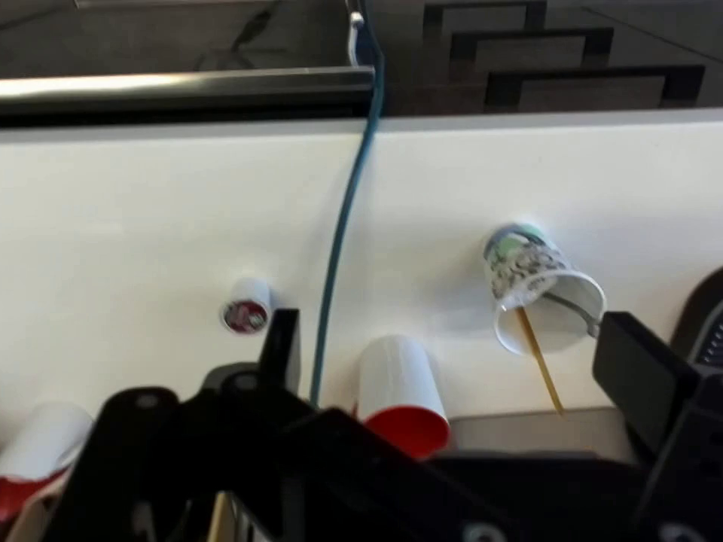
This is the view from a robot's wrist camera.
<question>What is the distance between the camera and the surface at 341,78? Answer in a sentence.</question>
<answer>The camera sees the surface at 341,78 at a depth of 17.1 in.</answer>
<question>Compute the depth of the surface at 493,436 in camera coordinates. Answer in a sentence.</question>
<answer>The depth of the surface at 493,436 is 26.9 in.</answer>
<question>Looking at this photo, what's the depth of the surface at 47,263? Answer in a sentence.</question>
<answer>The distance from the camera to the surface at 47,263 comes out to 19.7 in.</answer>
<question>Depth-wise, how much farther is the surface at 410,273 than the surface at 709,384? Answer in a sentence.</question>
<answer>Compared with the surface at 709,384, the surface at 410,273 is farther from the lens by 16.3 in.</answer>
